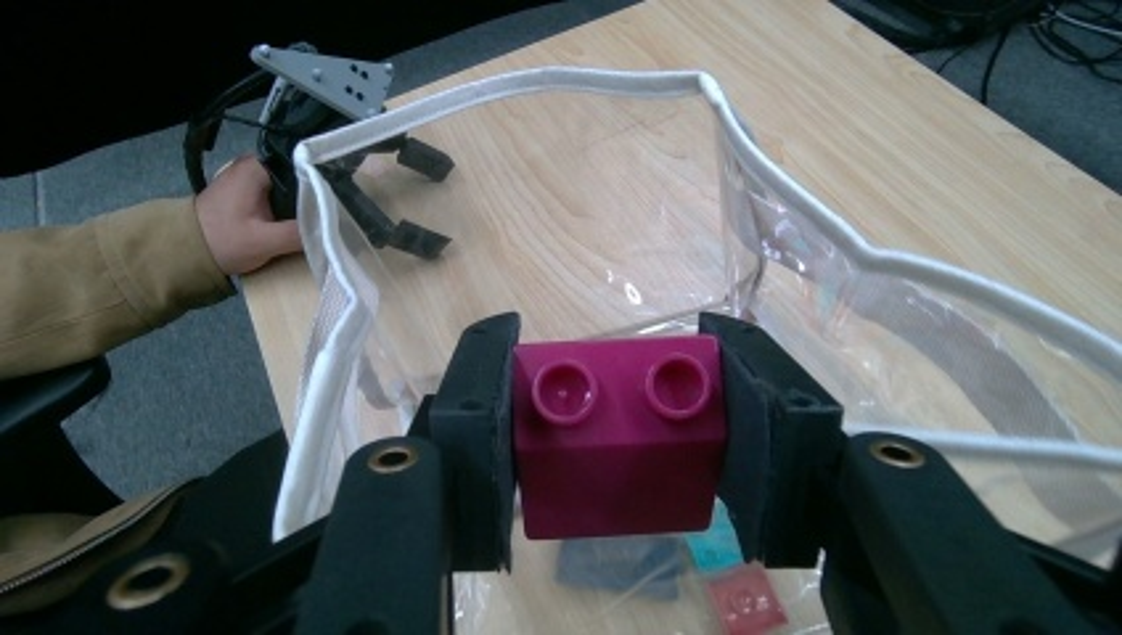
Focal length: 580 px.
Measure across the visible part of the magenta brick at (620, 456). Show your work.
Physical size: about 3.4 cm
Edges: (615, 339), (624, 532)
Size in the image = sqrt((624 - 615)^2 + (532 - 339)^2) = 193 px
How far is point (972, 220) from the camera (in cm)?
41.5
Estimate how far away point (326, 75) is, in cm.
33.1
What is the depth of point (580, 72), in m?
0.248
